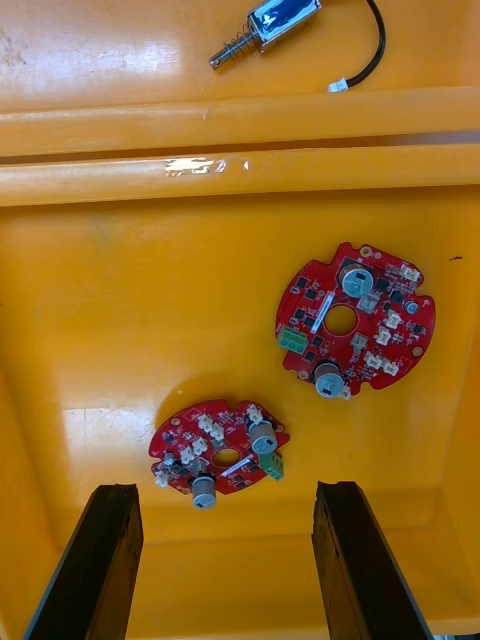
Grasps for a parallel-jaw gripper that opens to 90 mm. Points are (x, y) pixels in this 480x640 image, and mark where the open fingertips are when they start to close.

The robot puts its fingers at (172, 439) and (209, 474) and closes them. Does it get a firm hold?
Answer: No

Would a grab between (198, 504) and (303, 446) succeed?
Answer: Yes

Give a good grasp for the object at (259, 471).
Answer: [[210, 383], [287, 469]]

